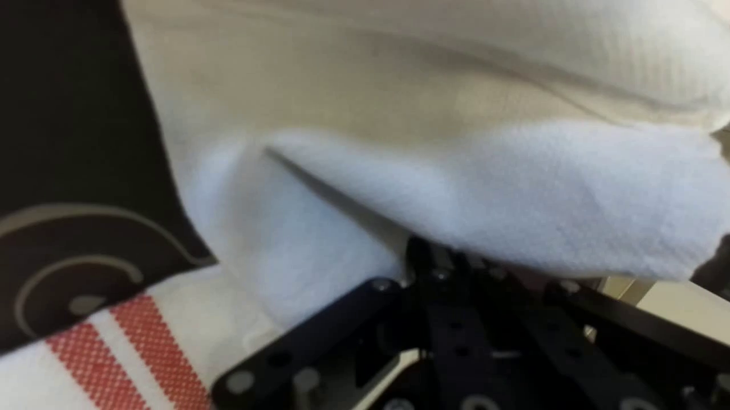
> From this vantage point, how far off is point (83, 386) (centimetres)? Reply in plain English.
Along the camera's viewing axis, point (83, 386) is 12.9 centimetres out.
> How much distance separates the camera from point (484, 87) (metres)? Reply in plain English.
Along the camera's viewing axis, point (484, 87) is 0.124 metres out.
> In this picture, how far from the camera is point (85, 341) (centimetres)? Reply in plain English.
The distance from the camera to point (85, 341) is 12.4 centimetres.
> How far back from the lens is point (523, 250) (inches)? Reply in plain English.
From the lens, point (523, 250) is about 5.1 inches away.
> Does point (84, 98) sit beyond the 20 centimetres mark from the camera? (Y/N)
N
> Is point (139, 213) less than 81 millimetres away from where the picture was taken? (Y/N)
N
